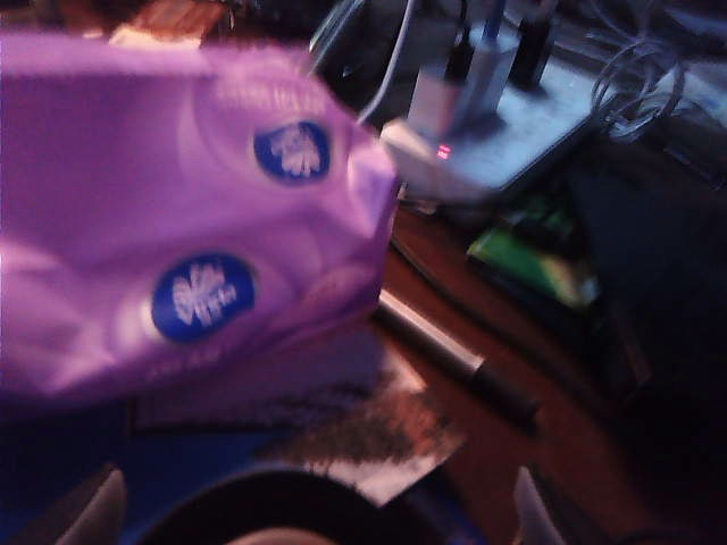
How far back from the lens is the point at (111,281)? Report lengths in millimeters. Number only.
119
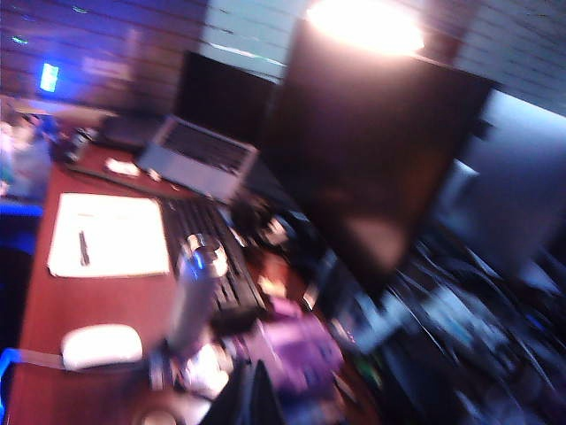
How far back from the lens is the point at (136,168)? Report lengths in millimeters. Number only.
1224
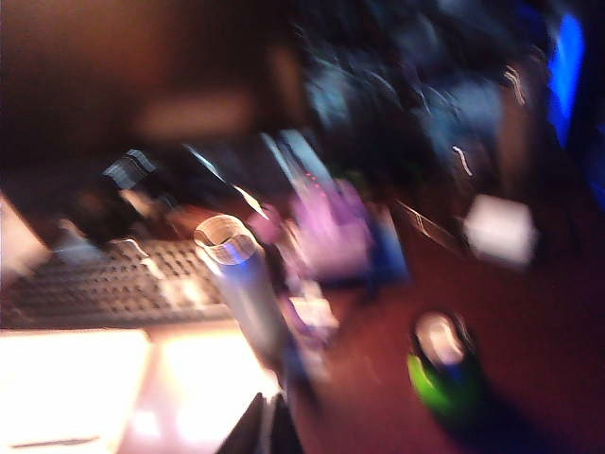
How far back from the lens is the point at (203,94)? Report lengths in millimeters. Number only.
717
